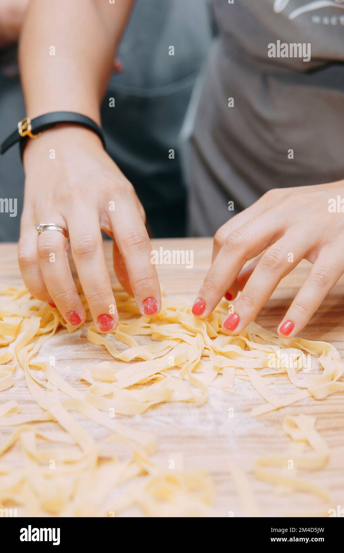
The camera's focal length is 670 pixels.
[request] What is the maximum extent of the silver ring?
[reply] 0.8 inches.
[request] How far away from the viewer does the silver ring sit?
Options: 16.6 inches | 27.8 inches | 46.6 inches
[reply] 16.6 inches
